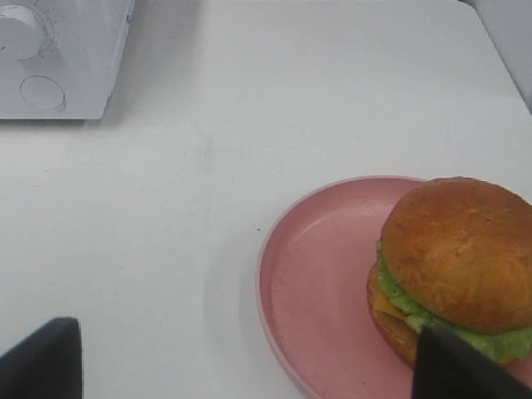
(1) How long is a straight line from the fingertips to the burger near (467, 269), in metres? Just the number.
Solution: 0.234
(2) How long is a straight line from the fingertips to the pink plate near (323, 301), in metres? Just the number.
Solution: 0.288
